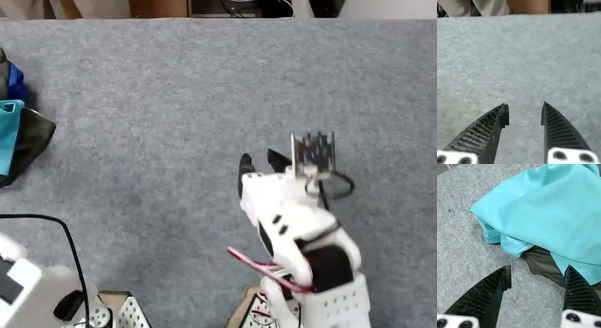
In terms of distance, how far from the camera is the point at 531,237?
8.03 inches

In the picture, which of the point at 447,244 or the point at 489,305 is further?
the point at 447,244

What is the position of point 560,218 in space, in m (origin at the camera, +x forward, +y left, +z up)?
(0.202, -0.054, 0.035)

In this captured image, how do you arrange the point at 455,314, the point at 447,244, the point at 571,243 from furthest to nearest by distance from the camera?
the point at 447,244 > the point at 571,243 > the point at 455,314

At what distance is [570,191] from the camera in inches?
7.84

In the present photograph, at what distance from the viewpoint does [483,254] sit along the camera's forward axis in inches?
10.72

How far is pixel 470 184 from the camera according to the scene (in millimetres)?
290

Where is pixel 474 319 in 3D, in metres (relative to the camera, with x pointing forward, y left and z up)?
(0.072, 0.021, -0.034)

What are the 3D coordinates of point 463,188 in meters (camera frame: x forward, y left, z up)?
(0.290, 0.104, 0.109)

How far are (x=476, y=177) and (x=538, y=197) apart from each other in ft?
0.494

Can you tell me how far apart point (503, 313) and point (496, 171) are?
0.834 ft

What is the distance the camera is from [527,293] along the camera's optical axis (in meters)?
0.261

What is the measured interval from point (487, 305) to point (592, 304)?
0.058 metres

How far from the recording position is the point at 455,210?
285 millimetres

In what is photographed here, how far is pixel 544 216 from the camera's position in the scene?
204 millimetres

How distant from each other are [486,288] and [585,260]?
14.7 cm

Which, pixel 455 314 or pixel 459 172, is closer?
pixel 455 314

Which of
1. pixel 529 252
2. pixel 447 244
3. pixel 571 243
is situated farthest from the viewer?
pixel 447 244

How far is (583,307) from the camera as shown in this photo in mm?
85

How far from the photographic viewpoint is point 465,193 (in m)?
0.289

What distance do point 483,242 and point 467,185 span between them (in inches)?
4.47

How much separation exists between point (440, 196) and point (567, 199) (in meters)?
0.231

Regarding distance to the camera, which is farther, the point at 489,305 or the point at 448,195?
the point at 448,195
